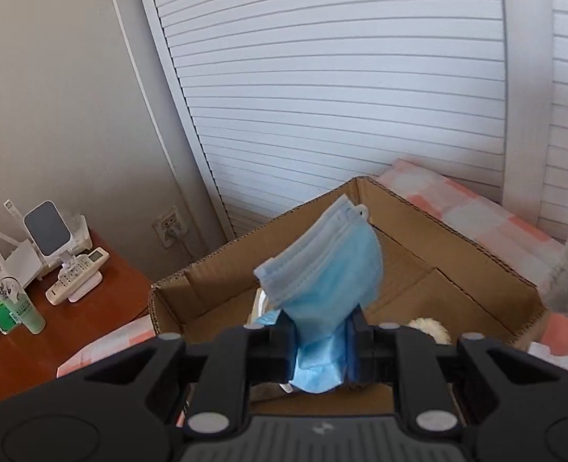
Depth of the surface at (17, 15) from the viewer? 56.9 cm.
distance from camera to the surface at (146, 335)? 40.4 cm.
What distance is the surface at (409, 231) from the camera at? 37.0 cm.
